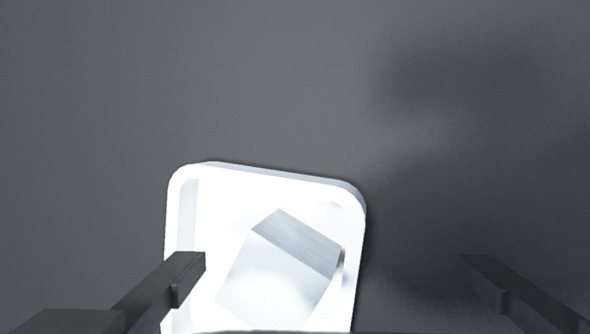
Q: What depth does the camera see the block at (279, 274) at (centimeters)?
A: roughly 12.6 centimeters
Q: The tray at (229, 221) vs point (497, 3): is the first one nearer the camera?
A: no
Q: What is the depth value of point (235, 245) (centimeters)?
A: roughly 17.5 centimeters
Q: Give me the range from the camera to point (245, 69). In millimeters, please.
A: roughly 165 millimeters
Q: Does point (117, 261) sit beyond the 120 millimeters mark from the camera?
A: yes
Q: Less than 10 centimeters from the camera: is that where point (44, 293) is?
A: no
